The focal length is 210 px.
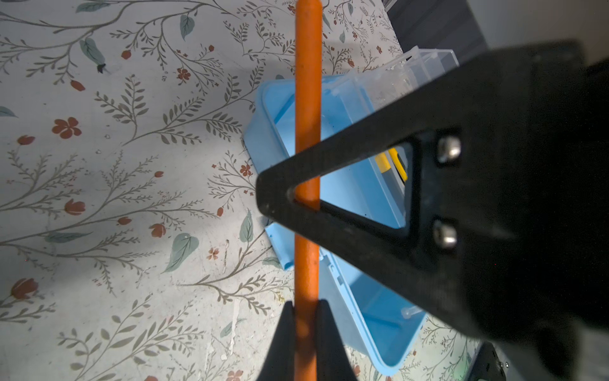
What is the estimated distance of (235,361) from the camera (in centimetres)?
19.0

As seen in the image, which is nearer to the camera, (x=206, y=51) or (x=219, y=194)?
(x=219, y=194)

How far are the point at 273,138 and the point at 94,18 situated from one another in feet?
0.653

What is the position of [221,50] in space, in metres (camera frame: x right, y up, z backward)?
(-0.101, 0.158, -0.257)

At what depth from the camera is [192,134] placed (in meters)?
0.218

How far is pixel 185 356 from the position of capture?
0.569 feet

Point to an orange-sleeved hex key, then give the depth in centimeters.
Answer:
[308,132], 8.6 centimeters

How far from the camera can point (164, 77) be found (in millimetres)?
216

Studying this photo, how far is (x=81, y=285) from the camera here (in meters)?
0.153

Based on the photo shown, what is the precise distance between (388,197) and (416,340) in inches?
8.79

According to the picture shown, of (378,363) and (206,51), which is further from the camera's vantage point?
(206,51)

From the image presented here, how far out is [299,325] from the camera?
89 millimetres

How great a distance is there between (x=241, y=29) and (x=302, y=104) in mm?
269

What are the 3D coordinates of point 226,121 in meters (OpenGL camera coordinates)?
(-0.088, 0.072, -0.240)

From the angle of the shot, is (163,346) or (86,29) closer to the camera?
(163,346)

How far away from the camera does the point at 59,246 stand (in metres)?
0.152

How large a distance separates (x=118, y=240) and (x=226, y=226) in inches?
3.24

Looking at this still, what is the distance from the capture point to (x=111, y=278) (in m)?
0.162
